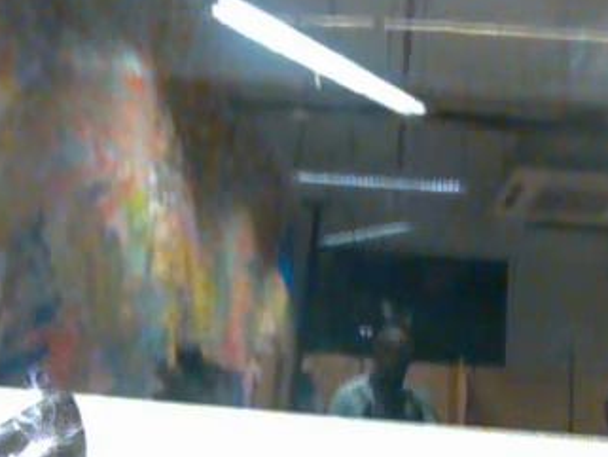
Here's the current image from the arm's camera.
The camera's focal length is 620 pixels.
Which is nearer to the camera, would you say: point [474, 308] or point [14, 16]?
Answer: point [14, 16]
camera to point [161, 353] distance pls
Round it.
Answer: 251 cm
Distance of point [131, 82] from the lens? Round it.
Answer: 225 cm
Depth to point [262, 124], please. Round it.
Answer: 316 cm
please estimate depth for point [546, 313]
Round it.
Answer: 286 cm
From the viewpoint of this shot, is point [398, 258] under 500 cm away? True or false?
Answer: true
